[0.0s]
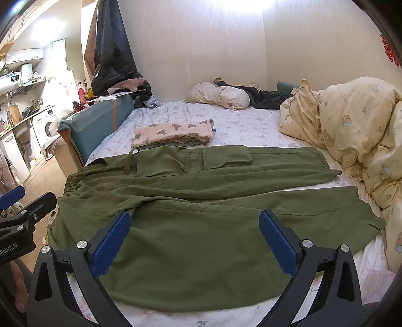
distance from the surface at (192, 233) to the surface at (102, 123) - 0.673 m
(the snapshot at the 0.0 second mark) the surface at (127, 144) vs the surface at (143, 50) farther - the surface at (143, 50)
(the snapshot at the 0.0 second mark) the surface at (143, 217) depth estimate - 0.306 m
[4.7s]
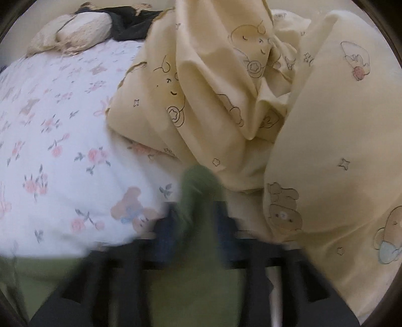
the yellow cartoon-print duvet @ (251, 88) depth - 0.120 m
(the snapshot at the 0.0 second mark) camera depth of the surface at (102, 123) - 0.638 m
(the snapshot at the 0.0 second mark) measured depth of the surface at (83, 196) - 0.358 m
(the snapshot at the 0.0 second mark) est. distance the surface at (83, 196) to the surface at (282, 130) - 0.851 m
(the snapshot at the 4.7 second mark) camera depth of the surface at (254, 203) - 0.199 m
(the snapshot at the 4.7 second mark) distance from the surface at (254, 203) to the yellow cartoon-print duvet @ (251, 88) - 0.147 m
